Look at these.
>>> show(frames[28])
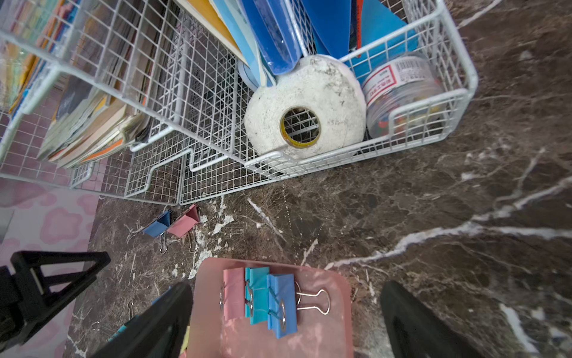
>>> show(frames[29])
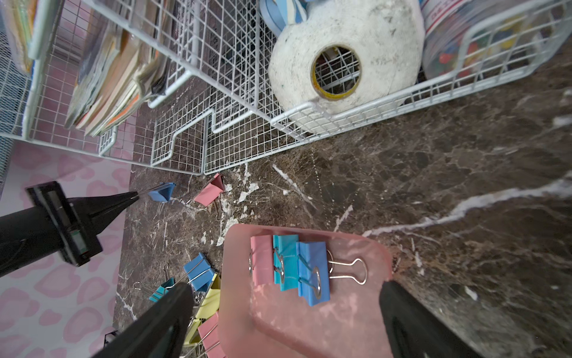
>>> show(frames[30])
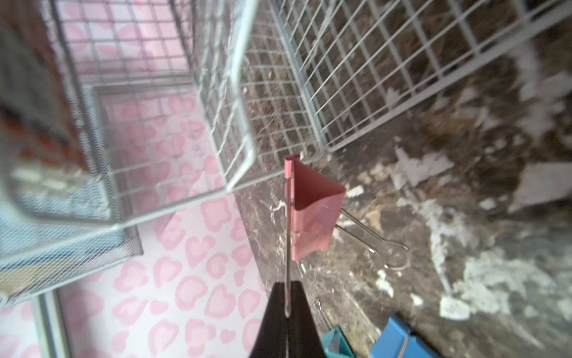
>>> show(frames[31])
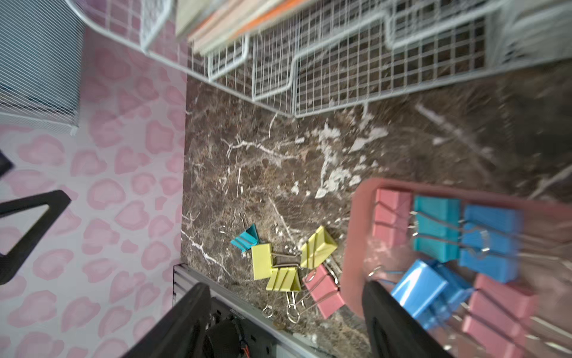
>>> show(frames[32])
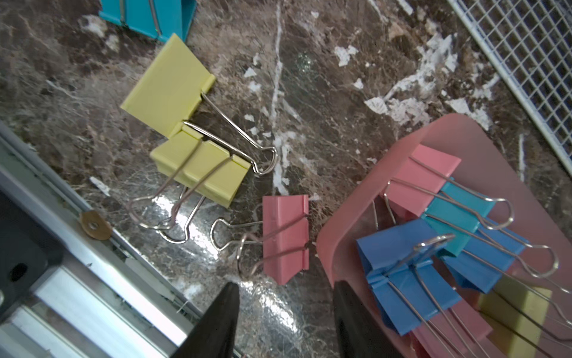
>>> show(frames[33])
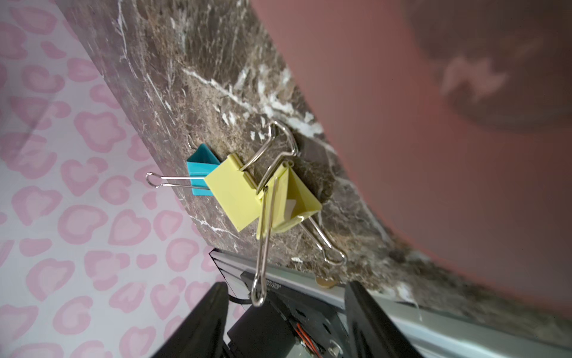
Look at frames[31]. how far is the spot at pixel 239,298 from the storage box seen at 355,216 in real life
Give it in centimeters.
29.1
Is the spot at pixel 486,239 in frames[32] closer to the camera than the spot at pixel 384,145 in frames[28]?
yes
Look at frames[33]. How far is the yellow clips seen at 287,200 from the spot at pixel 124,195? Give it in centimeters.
48.6
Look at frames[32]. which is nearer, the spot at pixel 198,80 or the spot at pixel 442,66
spot at pixel 198,80
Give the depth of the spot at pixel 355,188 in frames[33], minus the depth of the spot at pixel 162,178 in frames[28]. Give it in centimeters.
-34.1
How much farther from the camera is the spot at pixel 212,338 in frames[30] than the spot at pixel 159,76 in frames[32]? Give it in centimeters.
36.9
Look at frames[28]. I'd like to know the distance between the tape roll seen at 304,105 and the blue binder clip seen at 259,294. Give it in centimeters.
18.8
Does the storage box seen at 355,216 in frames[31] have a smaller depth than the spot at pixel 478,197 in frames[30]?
no
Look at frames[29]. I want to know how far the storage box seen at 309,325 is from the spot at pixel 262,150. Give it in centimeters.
20.5
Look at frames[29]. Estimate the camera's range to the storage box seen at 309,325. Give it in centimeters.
20.8
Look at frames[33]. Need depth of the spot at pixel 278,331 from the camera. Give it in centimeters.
20.6
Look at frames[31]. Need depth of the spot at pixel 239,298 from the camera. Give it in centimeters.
39.6
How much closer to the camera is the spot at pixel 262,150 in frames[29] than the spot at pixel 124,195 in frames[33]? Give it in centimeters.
15.2
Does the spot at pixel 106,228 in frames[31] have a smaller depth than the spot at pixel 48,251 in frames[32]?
no
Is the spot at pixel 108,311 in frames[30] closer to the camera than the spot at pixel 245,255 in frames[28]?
no
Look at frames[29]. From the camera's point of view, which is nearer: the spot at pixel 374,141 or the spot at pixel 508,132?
spot at pixel 508,132
